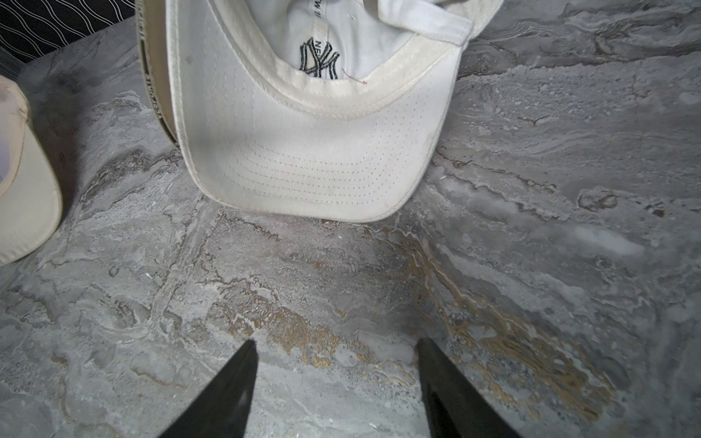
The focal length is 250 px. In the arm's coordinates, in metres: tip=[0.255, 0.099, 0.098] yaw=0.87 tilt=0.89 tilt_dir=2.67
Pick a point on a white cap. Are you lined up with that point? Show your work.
White cap: pixel (303, 152)
Spot straight below the gripper: (375, 340)
Error right in the picture ≈ -0.045 m
Error up in the picture ≈ 0.128 m
Picture right, in the arm's axes = (cos(yaw), sin(yaw)) = (cos(0.87), sin(0.87)) = (0.645, 0.764)
Picture up, in the arm's axes = (-sin(yaw), cos(yaw)) = (-0.764, 0.645)
Move = error right × picture right + error up × picture up = -0.045 × (0.645, 0.764) + 0.128 × (-0.764, 0.645) = (-0.127, 0.048) m
Goal = tip + move = (0.255, 0.099) + (-0.127, 0.048) = (0.128, 0.147) m
Length of the move = √((-0.127)² + 0.048²) = 0.136 m
Lined up (within 0.02 m)? 0.136 ≥ 0.02, so no
